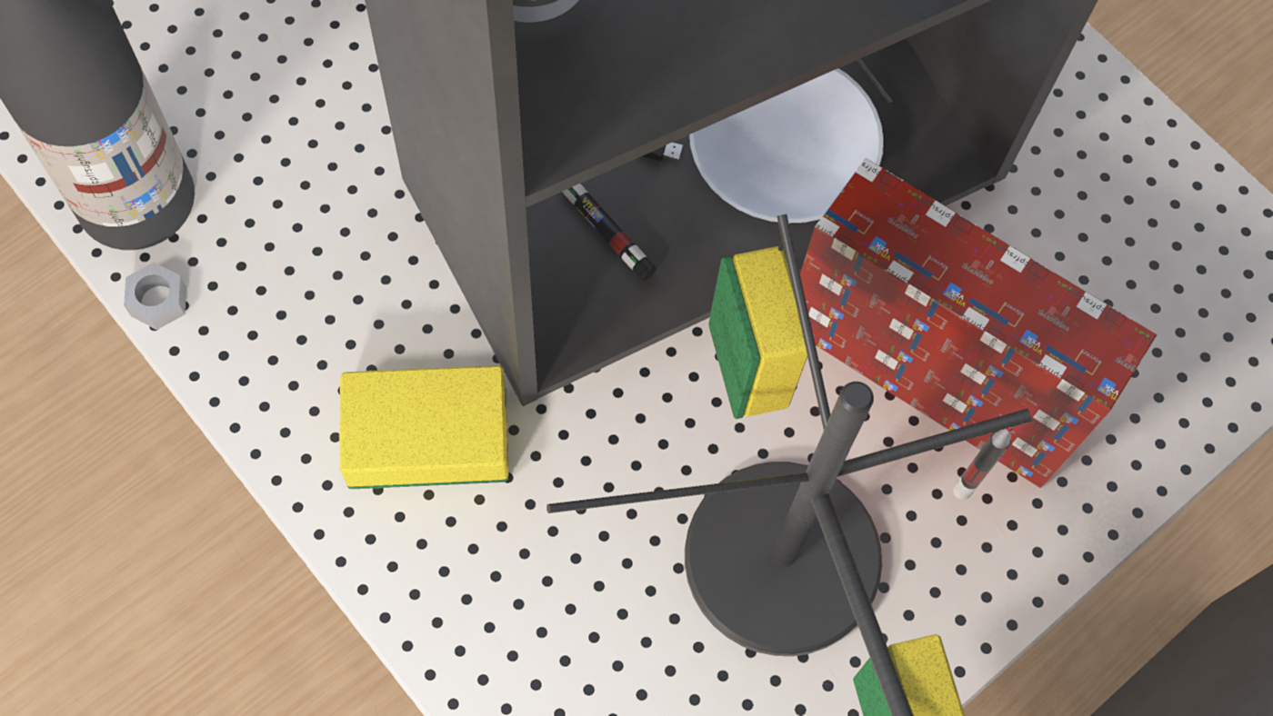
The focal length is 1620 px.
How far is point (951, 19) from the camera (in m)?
1.179
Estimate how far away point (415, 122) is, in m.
1.031
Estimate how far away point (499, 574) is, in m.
1.110
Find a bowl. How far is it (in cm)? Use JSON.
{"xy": [791, 149], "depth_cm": 122.2}
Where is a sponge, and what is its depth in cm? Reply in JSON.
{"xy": [756, 332], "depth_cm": 89.7}
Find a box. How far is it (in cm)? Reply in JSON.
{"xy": [964, 322], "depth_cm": 101.7}
